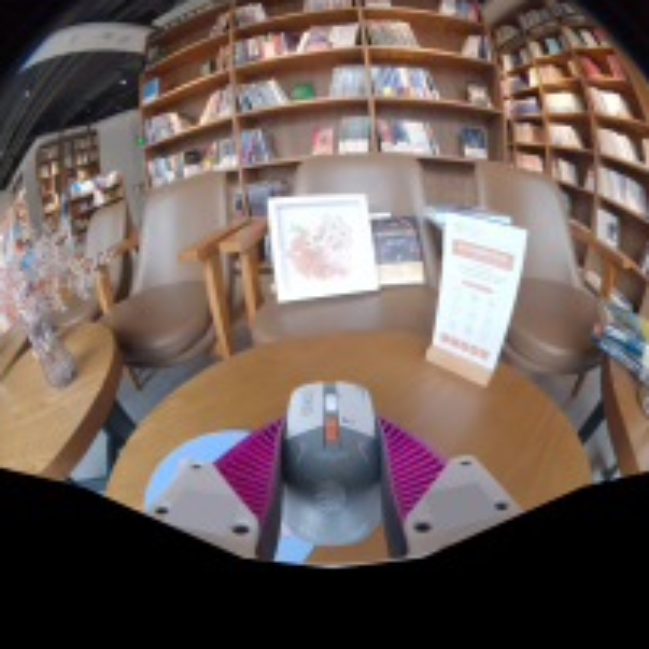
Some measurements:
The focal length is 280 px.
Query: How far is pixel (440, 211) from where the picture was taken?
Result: 623 millimetres.
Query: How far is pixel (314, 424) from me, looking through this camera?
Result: 132 millimetres.
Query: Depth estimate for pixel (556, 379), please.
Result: 954 millimetres.
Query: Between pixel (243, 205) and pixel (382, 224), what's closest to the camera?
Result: Pixel (382, 224).
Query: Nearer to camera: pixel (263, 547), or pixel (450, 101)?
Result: Pixel (263, 547).
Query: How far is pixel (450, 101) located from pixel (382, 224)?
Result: 1225 millimetres.
